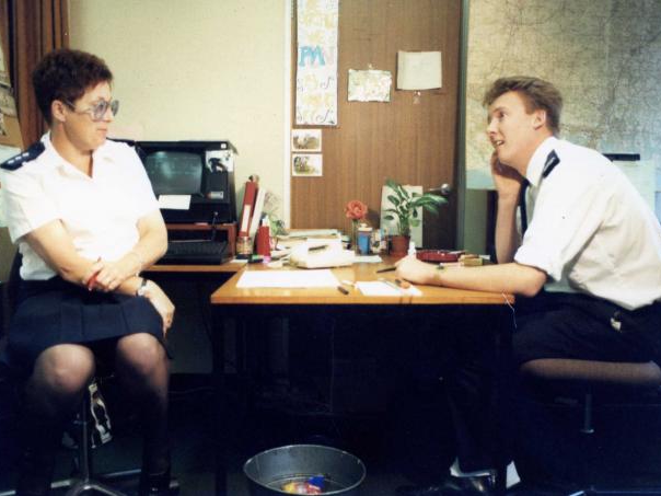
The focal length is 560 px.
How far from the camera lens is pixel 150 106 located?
287 centimetres

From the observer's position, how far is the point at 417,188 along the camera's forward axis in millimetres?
2836

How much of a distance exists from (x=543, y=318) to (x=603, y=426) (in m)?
1.18

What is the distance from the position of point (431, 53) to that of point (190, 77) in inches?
48.2

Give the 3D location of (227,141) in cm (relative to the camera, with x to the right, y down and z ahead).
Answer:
(-45, -47, 247)

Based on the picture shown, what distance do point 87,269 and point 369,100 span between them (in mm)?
1742

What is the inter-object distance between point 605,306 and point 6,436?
2051 millimetres

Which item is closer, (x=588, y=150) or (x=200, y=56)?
(x=588, y=150)

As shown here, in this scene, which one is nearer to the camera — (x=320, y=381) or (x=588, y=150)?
(x=588, y=150)

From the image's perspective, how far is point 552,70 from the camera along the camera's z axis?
2.68 metres

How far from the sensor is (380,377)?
2.67 meters

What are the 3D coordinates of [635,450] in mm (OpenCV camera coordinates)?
(1216, 808, 2260)

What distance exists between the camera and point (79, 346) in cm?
154

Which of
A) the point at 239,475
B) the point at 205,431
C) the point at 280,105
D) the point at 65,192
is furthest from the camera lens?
the point at 280,105

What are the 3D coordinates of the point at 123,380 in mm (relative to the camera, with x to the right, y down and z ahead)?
(-595, 380, 1609)

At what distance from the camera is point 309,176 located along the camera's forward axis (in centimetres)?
289

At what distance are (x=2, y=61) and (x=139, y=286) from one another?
51.6 inches

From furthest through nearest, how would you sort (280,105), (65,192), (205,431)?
(280,105) → (205,431) → (65,192)

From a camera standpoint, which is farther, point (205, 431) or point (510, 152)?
point (205, 431)

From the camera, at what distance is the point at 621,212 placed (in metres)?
1.60

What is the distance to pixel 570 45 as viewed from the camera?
2.68m

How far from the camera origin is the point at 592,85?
268 cm

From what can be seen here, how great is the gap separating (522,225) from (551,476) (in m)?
0.89
